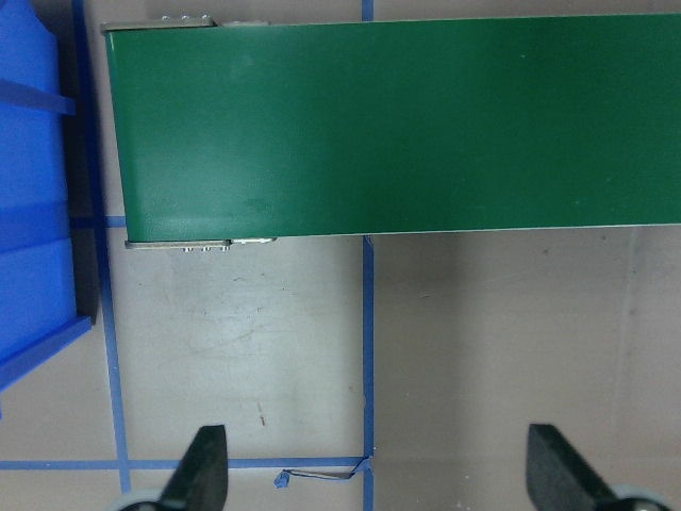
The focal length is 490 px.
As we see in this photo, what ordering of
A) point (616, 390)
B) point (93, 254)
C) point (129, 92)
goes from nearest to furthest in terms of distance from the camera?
point (129, 92)
point (93, 254)
point (616, 390)

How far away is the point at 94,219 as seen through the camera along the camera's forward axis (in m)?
0.44

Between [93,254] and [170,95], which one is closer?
[170,95]

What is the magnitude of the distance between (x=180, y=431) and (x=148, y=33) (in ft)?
1.16

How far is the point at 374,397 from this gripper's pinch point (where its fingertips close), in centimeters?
32.2

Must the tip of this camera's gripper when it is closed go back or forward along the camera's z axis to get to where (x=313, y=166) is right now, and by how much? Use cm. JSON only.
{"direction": "forward", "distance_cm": 20.4}

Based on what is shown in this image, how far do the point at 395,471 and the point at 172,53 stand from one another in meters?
0.42

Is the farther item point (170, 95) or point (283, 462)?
point (283, 462)

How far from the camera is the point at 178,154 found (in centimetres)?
36.2

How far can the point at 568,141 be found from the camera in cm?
36.4

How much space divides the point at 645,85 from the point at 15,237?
471mm

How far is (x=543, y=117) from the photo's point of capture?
1.185ft

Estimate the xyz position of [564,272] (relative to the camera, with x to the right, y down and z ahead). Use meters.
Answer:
(0.202, 0.013, 0.452)

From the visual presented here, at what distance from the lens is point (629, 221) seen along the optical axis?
0.37 m

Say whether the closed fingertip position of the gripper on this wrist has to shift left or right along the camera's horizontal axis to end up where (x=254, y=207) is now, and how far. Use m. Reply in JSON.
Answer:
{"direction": "left", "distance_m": 0.079}

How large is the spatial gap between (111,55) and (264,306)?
0.23 meters

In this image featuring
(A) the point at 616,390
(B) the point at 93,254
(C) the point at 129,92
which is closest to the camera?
(C) the point at 129,92

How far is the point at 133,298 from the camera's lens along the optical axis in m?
0.45

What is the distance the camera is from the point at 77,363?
464 mm

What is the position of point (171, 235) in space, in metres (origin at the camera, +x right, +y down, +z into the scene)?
(-0.129, -0.016, 0.372)

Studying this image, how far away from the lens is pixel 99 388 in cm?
46.9

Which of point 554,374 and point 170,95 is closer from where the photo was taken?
point 170,95

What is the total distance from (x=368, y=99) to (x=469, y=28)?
0.282 feet

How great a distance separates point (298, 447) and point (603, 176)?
361 millimetres

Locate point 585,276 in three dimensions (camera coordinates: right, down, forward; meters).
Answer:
(0.223, 0.017, 0.453)

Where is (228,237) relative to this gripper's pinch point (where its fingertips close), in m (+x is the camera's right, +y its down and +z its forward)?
(-0.099, -0.072, 0.212)

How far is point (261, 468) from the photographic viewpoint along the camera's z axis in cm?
48.6
